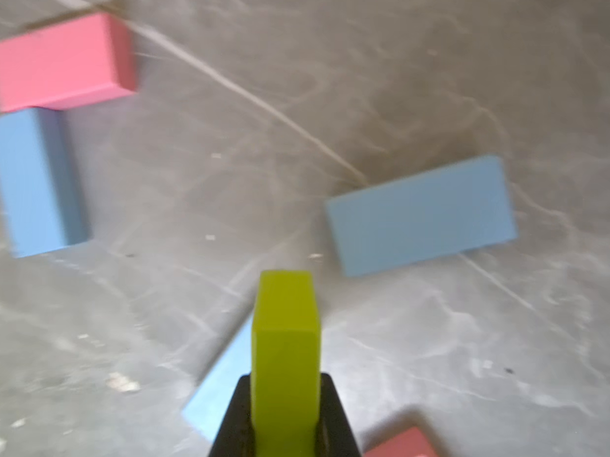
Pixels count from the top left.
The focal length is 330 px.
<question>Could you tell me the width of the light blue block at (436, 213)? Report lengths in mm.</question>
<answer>29 mm.</answer>
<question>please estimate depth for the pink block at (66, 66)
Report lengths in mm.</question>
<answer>140 mm.</answer>
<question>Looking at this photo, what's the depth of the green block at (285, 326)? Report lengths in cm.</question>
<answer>6.4 cm.</answer>
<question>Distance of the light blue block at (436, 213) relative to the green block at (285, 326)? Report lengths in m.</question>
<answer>0.080 m.</answer>
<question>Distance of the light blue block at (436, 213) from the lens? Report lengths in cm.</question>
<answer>11.9 cm.</answer>
